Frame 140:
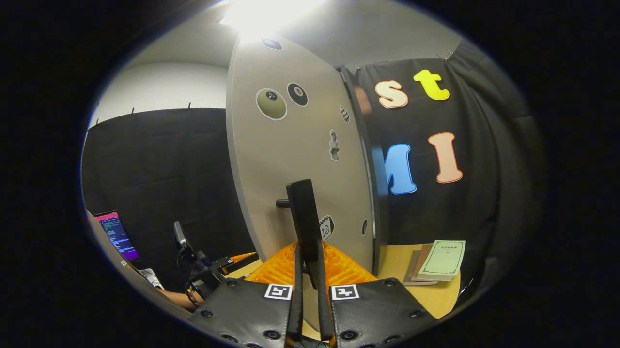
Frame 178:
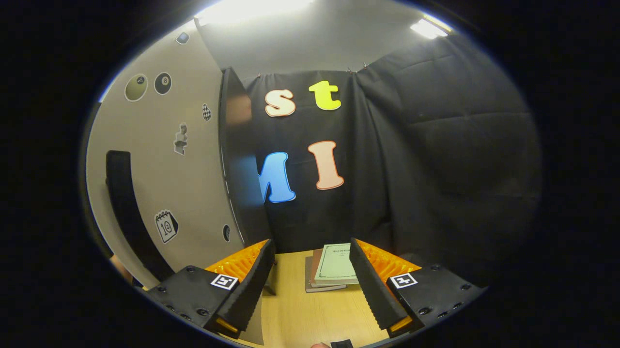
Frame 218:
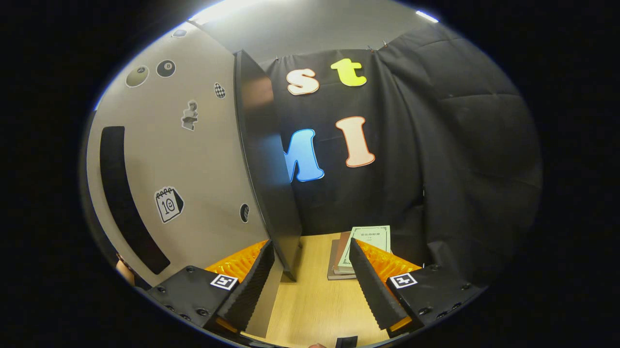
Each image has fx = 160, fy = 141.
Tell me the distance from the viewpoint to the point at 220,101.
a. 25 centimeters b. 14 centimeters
a

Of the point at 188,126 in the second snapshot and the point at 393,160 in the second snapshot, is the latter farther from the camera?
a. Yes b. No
a

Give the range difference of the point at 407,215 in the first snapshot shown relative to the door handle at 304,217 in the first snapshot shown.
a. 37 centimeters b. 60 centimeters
b

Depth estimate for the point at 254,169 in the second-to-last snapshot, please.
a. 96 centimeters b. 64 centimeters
b

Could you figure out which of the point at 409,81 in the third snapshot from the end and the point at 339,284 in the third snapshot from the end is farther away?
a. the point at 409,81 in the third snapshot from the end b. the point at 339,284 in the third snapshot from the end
a

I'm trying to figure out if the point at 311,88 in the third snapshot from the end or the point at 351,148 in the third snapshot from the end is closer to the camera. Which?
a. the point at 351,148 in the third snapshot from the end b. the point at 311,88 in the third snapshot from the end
b

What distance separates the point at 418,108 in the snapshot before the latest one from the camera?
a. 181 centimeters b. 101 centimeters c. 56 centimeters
c

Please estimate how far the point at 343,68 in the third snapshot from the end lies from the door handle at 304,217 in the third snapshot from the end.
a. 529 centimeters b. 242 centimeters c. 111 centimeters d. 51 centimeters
d

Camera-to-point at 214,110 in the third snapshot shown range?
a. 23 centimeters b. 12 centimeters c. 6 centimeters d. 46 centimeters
a

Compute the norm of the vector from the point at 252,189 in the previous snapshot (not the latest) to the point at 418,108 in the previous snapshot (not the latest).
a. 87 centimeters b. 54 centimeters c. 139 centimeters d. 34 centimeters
a

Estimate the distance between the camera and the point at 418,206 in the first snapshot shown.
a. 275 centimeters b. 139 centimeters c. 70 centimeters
c

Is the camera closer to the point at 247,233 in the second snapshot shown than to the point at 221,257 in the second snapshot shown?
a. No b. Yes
a

